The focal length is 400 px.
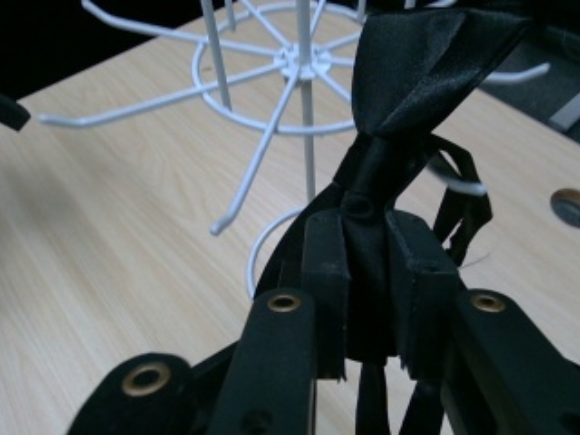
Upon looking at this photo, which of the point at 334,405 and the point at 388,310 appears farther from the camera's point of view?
the point at 334,405

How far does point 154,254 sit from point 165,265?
17mm

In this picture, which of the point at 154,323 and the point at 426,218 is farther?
the point at 426,218

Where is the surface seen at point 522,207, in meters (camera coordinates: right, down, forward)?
(0.226, -0.010, 0.362)

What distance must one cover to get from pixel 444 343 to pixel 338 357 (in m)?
0.021

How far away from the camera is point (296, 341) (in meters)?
0.061

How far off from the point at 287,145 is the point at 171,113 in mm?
150

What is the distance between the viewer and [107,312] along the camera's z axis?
1.129ft

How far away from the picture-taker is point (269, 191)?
0.400 meters

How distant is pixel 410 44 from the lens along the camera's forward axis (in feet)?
0.296

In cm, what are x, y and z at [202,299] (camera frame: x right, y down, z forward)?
(-7.3, 7.0, 34.2)

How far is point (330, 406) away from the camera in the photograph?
285 mm

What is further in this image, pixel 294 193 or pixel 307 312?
pixel 294 193

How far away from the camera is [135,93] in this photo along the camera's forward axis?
0.503 m

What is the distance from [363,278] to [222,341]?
0.830ft

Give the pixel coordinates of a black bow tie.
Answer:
(414, 73)

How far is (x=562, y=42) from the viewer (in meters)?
1.470

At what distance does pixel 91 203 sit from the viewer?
0.411 meters
